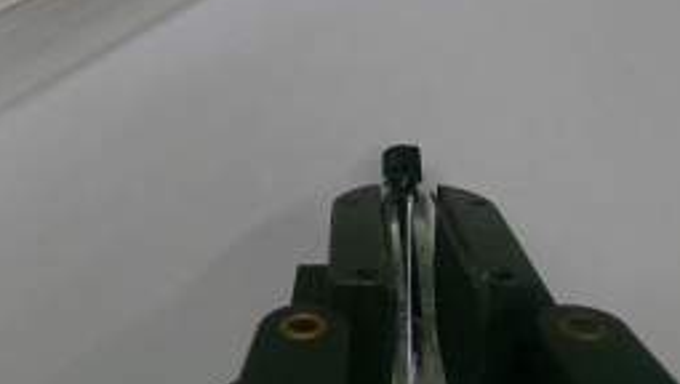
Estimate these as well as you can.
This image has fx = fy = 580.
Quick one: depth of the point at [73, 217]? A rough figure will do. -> 12 centimetres
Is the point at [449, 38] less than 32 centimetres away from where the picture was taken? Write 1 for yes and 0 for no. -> 1
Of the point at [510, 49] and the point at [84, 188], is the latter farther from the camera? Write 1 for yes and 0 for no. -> 0
